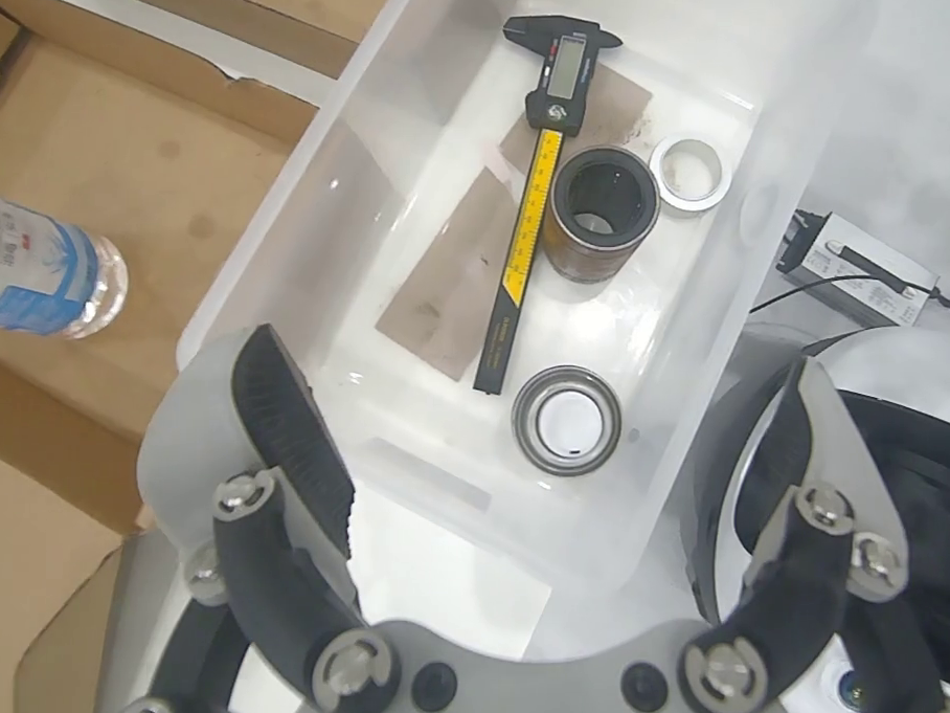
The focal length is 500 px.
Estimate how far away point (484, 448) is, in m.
0.282
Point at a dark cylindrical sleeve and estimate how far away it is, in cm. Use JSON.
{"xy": [602, 208], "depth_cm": 28.5}
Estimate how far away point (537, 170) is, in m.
0.295
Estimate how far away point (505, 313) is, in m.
0.286
